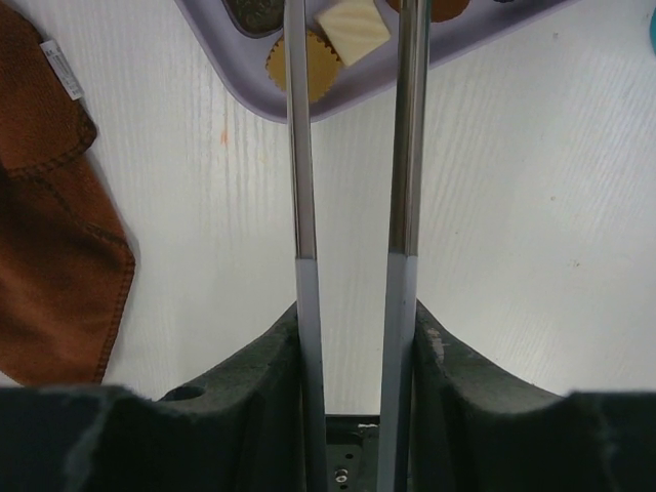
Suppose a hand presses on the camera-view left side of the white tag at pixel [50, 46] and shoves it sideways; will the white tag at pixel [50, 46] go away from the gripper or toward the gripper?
Toward the gripper.
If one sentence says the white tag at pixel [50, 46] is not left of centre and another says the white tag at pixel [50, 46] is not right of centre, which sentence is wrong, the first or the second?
The first.
